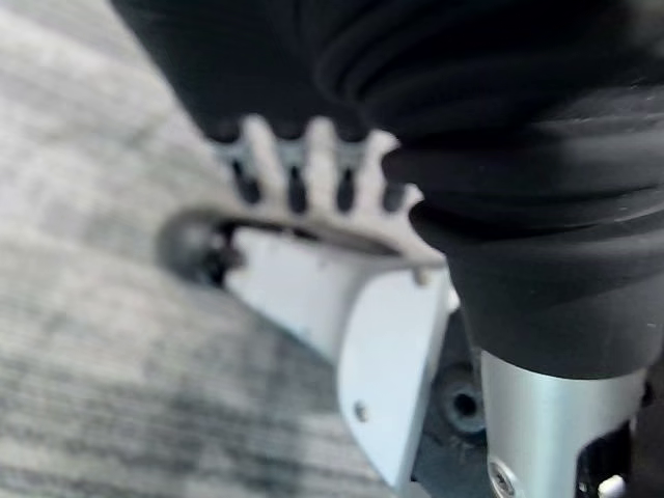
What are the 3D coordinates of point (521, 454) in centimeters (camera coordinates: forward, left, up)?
(8.8, -4.9, -5.0)

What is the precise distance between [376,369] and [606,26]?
0.370 feet

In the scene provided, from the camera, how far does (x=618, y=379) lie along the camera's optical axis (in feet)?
0.238

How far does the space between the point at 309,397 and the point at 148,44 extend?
32.4cm

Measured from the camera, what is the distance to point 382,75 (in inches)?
2.52

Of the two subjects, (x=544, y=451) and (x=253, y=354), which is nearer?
(x=544, y=451)

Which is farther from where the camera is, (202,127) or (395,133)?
(202,127)

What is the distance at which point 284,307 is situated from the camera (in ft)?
0.606

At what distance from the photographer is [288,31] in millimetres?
70

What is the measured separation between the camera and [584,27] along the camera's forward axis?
0.148 ft

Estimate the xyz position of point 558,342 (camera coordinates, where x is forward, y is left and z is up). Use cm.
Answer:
(7.2, -4.9, -1.7)

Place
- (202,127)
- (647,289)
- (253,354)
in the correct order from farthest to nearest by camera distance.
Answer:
(253,354) → (202,127) → (647,289)

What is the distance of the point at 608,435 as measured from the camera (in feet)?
0.262

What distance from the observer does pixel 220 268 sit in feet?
0.805

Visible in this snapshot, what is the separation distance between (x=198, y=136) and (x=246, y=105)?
262 mm

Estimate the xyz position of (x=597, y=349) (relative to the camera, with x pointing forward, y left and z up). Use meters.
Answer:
(0.070, -0.055, -0.018)

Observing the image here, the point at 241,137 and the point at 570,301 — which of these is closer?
the point at 570,301

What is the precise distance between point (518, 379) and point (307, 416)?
297mm

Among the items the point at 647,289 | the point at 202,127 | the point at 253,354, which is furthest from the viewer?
the point at 253,354

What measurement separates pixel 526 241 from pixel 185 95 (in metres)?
0.098

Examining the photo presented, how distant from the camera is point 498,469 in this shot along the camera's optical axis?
101 millimetres

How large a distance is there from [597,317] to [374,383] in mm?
80

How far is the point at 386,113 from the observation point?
0.231ft
